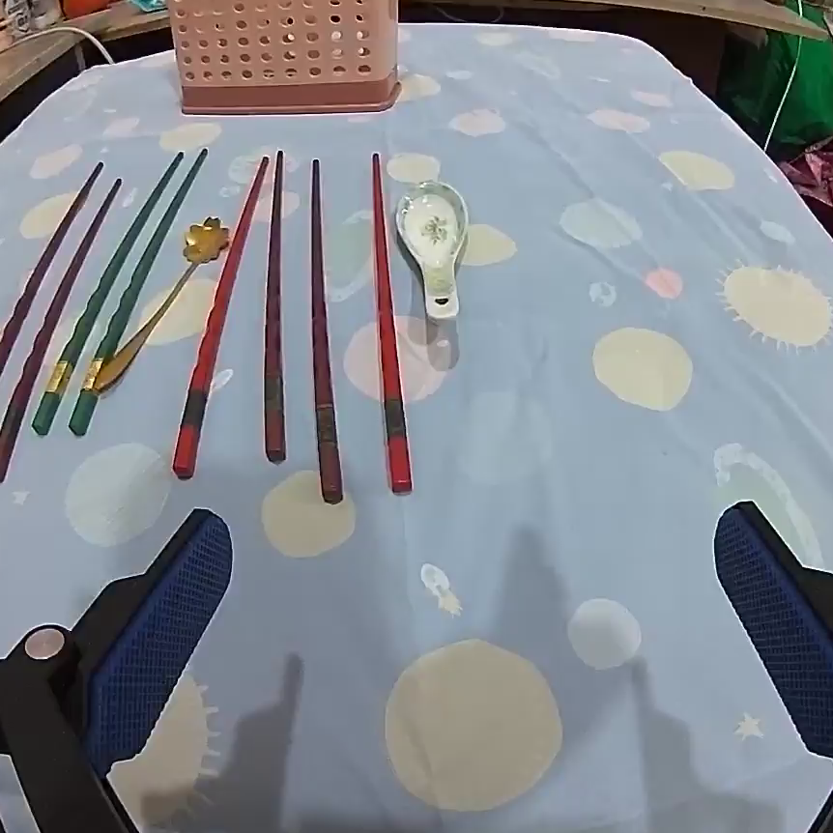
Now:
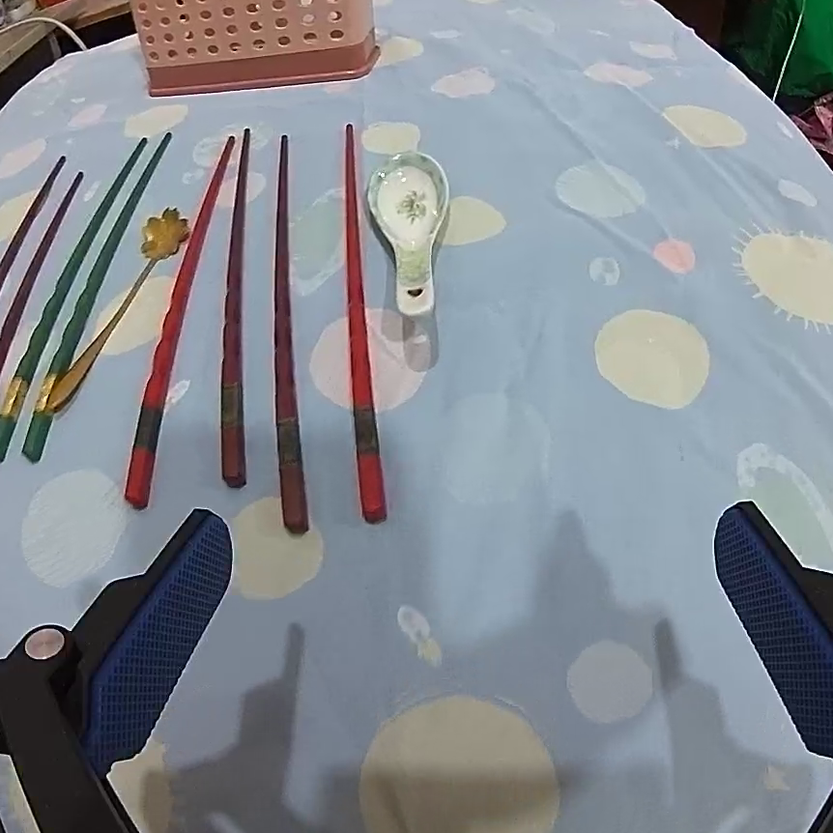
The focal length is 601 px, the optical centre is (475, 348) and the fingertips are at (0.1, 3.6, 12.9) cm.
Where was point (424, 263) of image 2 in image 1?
[448, 278]
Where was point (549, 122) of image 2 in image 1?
[554, 161]
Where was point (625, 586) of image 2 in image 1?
[618, 559]
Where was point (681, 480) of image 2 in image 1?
[664, 472]
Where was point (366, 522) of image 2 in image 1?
[394, 493]
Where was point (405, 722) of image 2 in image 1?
[427, 664]
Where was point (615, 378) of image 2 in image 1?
[609, 383]
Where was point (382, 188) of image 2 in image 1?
[408, 212]
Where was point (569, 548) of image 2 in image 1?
[568, 524]
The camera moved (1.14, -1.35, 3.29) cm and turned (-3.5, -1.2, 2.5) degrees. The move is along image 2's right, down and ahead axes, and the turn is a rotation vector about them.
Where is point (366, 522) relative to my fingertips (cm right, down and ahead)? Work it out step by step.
Match in image 1: (394, 493)
Lens distortion: small
Corrected for the turn = (394, 493) rotated by (3.5, 1.2, -2.5) degrees = (413, 457)
Parallax in y = 457 - 522 = -65 px
Pixels from centre = 457 - 348 = 109 px
Depth = (focal length × move down - pixels from centre × move ahead) / parallax = (601 × (-1.35) - 109 × 3.29) / (-65) = (-811.35 - 358.61) / (-65) = -1169.96 / (-65) = 18.0 cm
Right of the camera ≈ -3.4 cm
Down from the camera ≈ 5.4 cm
Offset = (right, down, depth) - fingertips = (-3.4, 5.4, 18.0) - (0.1, 3.6, 12.9) = (-3.5, 1.8, 5.1) cm
Between the fingers? no
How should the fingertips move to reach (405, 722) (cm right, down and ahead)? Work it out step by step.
Match in image 1: (427, 664)
Lens distortion: too large to triangulate
Estimated depth ≈ 13.8 cm
Right of the camera ≈ -1.9 cm
Down from the camera ≈ 10.1 cm
Offset = (right, down, depth) - fingertips = (-1.9, 10.1, 13.8) - (0.1, 3.6, 12.9) = (-2.0, 6.5, 0.9) cm
Between the fingers? no
